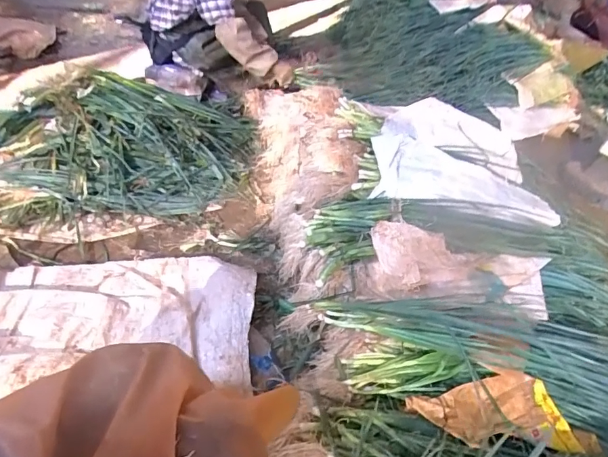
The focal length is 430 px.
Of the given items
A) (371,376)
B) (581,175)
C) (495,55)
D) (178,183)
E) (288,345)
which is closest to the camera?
(371,376)

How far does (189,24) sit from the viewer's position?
1.72 m

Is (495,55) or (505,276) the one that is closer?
(505,276)

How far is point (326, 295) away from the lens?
1.05 m

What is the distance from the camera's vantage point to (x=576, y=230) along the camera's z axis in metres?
1.18

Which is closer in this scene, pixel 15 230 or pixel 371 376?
pixel 371 376

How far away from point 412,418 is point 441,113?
102.7 cm

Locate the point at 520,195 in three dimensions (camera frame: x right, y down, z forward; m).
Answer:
(0.641, -0.097, 1.260)

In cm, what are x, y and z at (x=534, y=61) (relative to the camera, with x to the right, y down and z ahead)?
(130.2, -94.3, 240.7)

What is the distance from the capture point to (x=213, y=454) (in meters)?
0.42

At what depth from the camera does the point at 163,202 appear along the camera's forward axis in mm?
1352

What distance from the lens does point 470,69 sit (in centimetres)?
242.1

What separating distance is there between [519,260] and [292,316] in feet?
1.93

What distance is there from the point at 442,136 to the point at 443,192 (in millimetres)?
239

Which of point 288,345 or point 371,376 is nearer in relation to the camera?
point 371,376

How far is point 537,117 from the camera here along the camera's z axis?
2.39 m

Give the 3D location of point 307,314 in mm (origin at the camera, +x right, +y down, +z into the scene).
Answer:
(7, 211, 1041)

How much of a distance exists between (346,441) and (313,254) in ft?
1.48

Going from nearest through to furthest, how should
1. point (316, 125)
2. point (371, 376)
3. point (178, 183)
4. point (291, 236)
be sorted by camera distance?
point (371, 376) → point (291, 236) → point (316, 125) → point (178, 183)

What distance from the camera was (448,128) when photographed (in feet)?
4.57

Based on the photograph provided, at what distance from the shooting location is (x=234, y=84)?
200.1 centimetres

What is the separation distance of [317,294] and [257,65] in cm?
121.3

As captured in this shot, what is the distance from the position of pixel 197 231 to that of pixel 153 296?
0.28 metres
